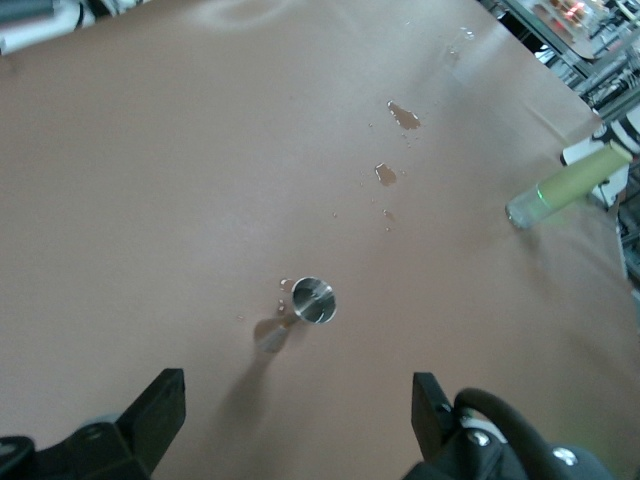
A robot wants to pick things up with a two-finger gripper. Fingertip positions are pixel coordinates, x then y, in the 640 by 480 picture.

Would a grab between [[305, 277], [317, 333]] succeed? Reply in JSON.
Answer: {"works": true}

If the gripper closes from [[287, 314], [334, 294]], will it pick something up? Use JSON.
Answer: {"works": true}

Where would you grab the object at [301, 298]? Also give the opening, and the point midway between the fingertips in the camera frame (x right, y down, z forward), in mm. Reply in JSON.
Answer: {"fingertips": [[291, 278], [330, 330]], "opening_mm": 83, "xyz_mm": [-16, 77, 498]}

